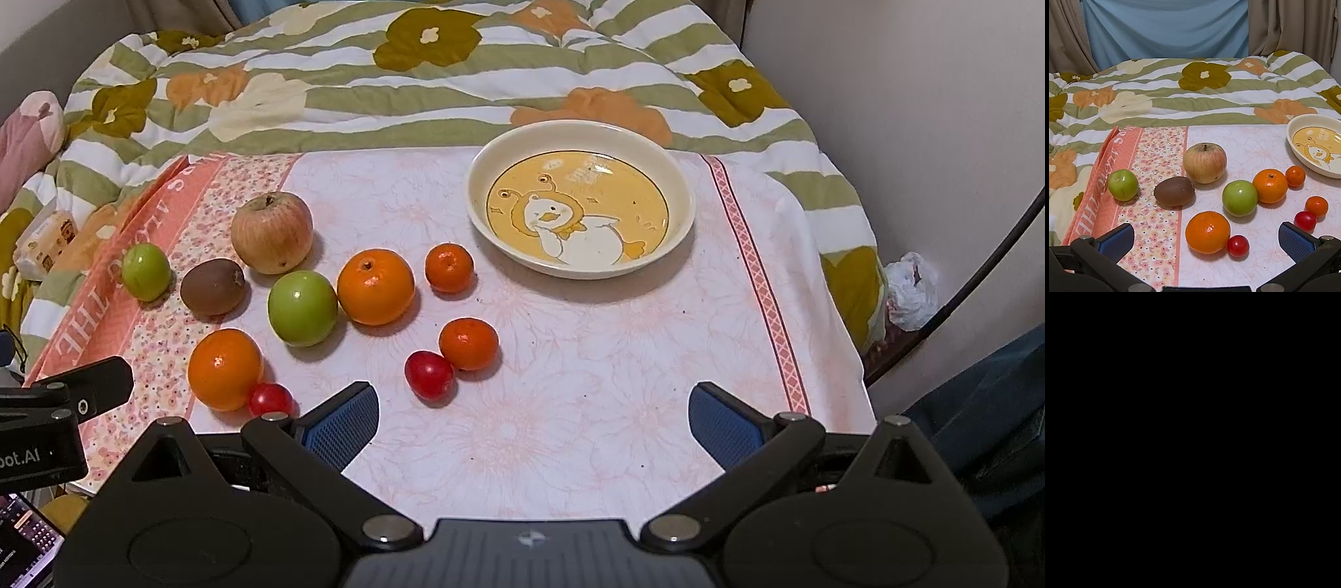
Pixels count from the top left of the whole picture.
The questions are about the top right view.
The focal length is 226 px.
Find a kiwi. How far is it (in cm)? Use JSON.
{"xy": [1174, 190], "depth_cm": 34.8}
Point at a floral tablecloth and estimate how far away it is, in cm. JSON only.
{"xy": [1270, 151], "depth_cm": 44.7}
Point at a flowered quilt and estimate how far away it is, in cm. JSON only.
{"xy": [1180, 91], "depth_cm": 99.5}
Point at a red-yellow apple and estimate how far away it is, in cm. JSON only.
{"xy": [1204, 162], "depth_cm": 35.4}
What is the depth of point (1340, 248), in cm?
8.4
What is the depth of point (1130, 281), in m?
0.066
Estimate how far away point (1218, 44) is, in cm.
143.3
